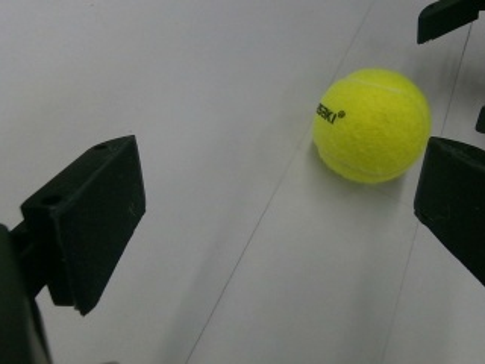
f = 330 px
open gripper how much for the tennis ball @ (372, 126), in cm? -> Approximately 6.4 centimetres.
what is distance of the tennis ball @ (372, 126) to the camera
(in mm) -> That's 169 millimetres.
